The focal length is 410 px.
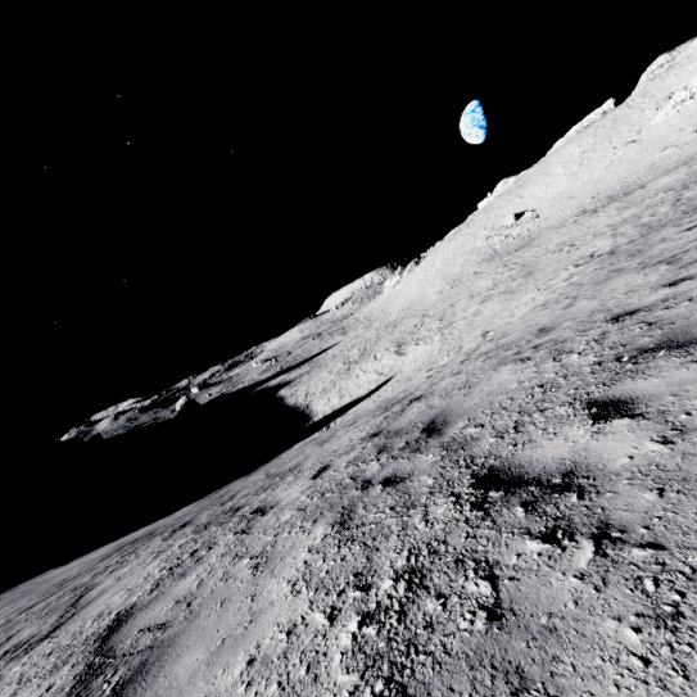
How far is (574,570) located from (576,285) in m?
14.0

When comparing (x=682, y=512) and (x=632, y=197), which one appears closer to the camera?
(x=682, y=512)

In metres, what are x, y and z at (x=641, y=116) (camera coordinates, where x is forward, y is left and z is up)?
(50.45, -35.74, 28.45)

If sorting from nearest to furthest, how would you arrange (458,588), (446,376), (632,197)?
(458,588), (446,376), (632,197)

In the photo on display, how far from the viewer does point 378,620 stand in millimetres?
2176

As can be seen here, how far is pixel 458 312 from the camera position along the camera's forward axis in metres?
36.6

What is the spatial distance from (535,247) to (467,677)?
145 feet

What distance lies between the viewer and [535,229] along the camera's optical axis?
166 feet

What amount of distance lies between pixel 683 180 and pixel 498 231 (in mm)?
33791

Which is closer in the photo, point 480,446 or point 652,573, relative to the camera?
point 652,573

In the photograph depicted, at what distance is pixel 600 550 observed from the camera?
1863 mm

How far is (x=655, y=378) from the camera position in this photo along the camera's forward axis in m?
3.23

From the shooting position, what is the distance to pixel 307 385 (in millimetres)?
52415

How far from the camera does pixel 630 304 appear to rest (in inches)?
242

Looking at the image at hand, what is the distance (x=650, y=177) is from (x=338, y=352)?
1803 inches

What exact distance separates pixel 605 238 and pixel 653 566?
26.7 m

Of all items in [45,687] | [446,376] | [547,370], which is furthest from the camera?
[446,376]

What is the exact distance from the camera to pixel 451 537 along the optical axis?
2566 mm

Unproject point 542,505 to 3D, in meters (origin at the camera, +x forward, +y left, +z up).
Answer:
(2.42, -1.12, -0.90)

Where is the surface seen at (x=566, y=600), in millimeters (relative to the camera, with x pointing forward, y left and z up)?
(1703, -881, -1017)

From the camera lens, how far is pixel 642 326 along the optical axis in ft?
15.3

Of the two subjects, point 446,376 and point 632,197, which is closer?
point 446,376

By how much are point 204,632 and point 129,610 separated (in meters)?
2.04
